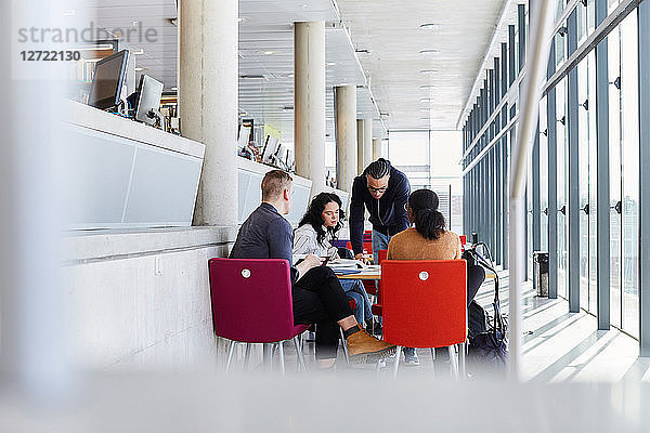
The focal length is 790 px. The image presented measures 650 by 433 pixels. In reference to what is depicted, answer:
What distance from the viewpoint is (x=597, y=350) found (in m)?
5.66

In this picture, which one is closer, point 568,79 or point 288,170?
point 568,79

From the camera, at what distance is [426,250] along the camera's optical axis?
4090 millimetres

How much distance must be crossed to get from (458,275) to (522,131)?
2378 mm

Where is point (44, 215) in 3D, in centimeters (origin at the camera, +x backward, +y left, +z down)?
(-123, 44, 0)

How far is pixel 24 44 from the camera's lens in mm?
1248

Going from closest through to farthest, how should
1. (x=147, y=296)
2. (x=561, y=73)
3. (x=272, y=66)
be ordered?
1. (x=147, y=296)
2. (x=561, y=73)
3. (x=272, y=66)

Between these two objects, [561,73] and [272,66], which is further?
[272,66]

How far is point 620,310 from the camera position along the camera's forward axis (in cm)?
694

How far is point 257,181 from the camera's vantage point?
823 cm

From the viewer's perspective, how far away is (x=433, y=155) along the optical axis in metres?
25.8

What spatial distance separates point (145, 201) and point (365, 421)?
3039 millimetres

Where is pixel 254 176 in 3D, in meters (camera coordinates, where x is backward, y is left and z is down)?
(-8.04, 0.73, -0.40)

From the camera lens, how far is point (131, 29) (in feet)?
37.6

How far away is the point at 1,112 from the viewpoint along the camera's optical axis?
1214 mm

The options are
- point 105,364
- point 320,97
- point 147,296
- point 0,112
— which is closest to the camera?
point 0,112

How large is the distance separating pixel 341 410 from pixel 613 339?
5496mm

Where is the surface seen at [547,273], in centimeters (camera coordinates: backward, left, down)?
(-939, -266, 68)

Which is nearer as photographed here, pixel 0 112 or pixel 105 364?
pixel 0 112

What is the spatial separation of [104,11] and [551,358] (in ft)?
22.6

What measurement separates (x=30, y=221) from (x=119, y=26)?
10043mm

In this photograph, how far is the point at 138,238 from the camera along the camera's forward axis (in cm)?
314

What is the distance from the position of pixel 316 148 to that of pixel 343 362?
6.89 metres
